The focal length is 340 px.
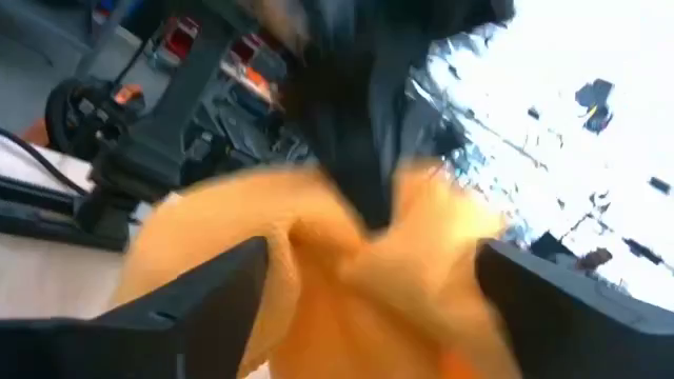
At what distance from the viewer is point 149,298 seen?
0.06 metres

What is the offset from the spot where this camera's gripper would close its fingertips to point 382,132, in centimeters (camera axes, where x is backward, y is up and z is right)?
(-2.9, 4.3, 0.7)

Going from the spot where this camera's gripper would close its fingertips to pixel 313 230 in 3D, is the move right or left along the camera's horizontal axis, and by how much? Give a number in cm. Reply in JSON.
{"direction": "left", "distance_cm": 2.0}

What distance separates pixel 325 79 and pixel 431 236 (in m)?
0.09

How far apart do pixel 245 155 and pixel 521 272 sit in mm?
2133

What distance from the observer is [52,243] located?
0.38 meters

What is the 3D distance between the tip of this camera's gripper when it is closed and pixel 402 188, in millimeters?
34

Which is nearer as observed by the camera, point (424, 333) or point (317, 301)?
point (424, 333)

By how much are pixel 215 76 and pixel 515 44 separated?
405.9 centimetres

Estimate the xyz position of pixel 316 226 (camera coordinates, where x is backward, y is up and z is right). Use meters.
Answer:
(-0.125, -0.013, -0.008)

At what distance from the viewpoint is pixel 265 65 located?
10.928 feet

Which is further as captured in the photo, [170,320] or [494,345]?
[494,345]

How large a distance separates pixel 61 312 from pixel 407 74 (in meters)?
0.40

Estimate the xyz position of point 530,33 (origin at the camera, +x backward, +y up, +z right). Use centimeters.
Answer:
(-355.7, 167.0, 200.8)

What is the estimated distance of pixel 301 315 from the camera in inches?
5.25

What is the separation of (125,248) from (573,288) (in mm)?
495

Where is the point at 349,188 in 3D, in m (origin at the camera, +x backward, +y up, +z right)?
(-0.136, 0.001, 0.004)

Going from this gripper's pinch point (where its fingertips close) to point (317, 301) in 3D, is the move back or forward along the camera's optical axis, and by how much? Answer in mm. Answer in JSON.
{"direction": "forward", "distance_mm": 22}

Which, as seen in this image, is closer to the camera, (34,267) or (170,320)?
(170,320)

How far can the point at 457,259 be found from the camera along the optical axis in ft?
0.35

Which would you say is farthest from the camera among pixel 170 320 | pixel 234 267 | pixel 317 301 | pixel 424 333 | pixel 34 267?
pixel 34 267

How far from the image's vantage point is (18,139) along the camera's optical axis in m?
0.43

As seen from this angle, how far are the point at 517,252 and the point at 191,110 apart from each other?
0.41m

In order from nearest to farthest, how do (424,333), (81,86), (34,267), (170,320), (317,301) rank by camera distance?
(170,320) < (424,333) < (317,301) < (34,267) < (81,86)

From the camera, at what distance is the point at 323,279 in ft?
0.43

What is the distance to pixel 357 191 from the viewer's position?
0.443 ft

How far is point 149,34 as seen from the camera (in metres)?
3.45
